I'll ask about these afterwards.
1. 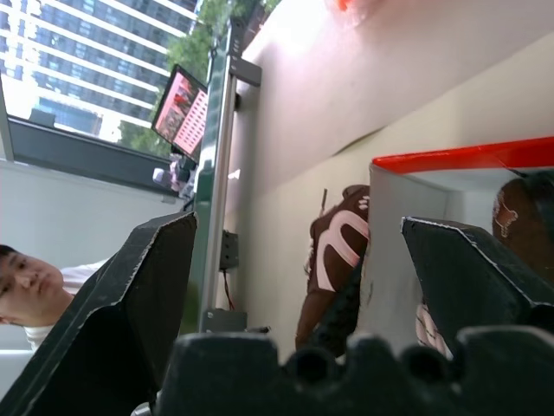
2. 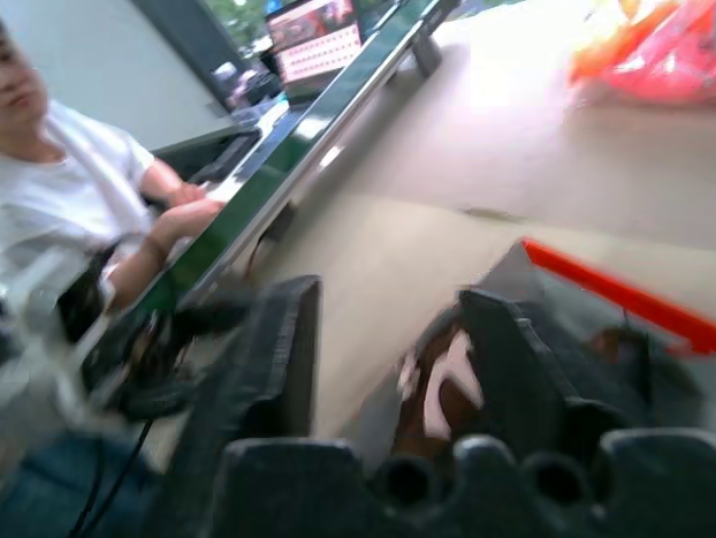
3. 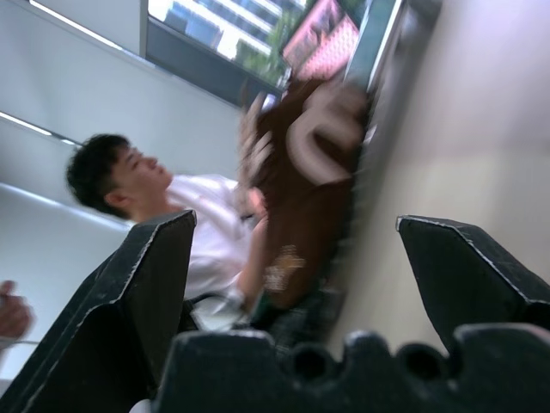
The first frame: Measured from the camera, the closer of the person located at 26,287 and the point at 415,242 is the point at 415,242.
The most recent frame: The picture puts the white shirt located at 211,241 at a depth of 40.4 in.
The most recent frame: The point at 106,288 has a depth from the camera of 2.4 in.
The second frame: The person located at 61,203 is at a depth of 33.0 in.
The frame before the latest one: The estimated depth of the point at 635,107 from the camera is 16.3 in.
